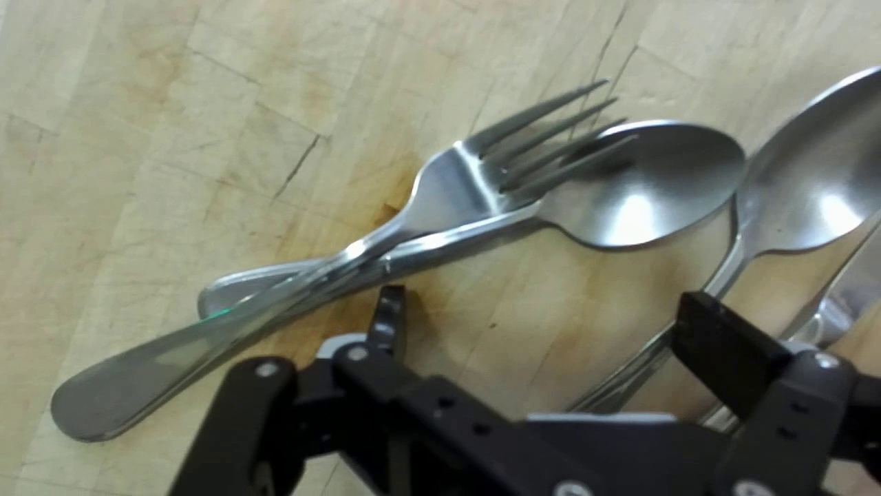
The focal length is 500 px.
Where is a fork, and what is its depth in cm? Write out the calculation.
Position in the image: (450, 189)
Edge pixels: (54, 418), (524, 156)
Apparent size = sqrt((524 - 54)^2 + (418 - 156)^2) = 538 px
Real size: about 17.2 cm
Distance = focal length * real size / apparent size = 500 * 17.2 / 538 = 16.0 cm
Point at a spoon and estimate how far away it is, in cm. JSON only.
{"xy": [811, 185], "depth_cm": 15.8}
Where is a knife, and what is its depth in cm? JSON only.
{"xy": [854, 282], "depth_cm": 16.7}
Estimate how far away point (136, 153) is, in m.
0.15
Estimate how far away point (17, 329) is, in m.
0.16
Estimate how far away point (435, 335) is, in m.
0.17
